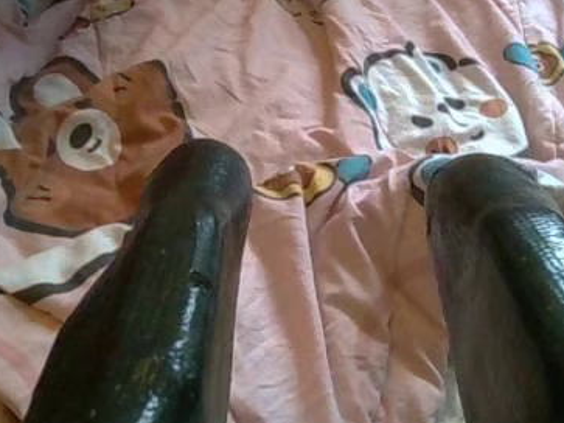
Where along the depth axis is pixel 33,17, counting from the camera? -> Approximately 65.3 centimetres.
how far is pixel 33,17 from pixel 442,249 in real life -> Approximately 66.1 centimetres.
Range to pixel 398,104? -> Approximately 59.7 centimetres.
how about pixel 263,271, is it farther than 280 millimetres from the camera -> Yes.
